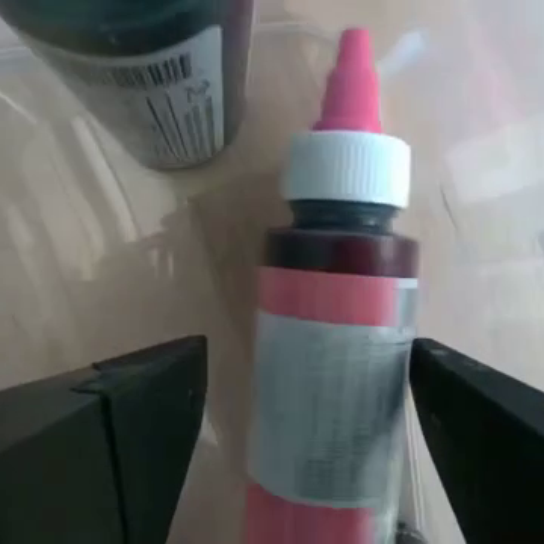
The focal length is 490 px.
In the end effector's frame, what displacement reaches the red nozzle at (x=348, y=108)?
0.4 cm to the right / 5.2 cm up / 0.4 cm forward
